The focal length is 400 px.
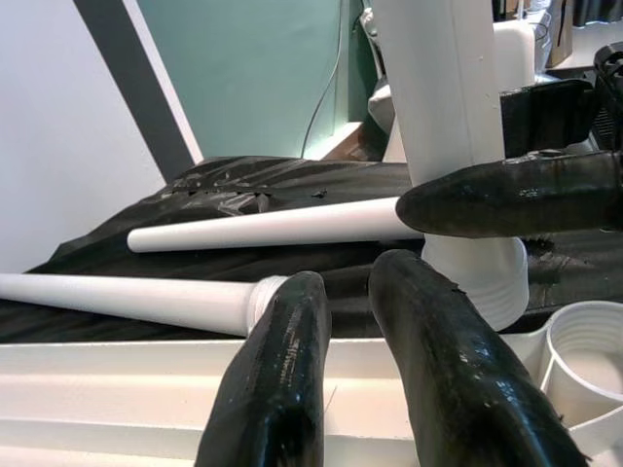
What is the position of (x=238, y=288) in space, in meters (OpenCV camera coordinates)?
(-0.049, 0.034, 0.249)

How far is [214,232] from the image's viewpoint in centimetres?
34.2

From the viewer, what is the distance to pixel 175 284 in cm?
27.4

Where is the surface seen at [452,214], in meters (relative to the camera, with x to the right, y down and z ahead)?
(0.048, -0.007, 0.138)

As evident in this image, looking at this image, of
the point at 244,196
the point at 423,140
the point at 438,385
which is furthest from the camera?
the point at 244,196

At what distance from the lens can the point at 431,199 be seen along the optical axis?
0.457 feet

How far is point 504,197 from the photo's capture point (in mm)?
121

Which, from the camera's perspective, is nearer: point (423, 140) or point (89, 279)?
point (423, 140)

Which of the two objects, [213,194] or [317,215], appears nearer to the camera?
[317,215]

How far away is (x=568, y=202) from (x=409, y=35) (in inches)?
2.67

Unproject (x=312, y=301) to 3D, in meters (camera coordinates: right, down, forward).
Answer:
(-0.001, 0.013, 0.079)

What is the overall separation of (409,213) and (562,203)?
48 millimetres

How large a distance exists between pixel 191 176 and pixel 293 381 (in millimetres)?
494

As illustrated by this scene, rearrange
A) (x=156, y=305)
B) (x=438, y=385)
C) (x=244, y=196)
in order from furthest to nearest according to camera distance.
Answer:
(x=244, y=196) → (x=156, y=305) → (x=438, y=385)

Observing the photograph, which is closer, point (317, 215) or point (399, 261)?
point (399, 261)

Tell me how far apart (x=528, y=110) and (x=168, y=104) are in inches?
25.21

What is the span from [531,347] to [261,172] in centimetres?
34.7

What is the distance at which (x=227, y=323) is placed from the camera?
0.805ft

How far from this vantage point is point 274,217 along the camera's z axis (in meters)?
0.32

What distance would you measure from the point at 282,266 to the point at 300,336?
25.6 centimetres

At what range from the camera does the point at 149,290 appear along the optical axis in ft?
0.91

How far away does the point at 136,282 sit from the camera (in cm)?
28.7

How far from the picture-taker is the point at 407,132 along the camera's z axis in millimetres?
137
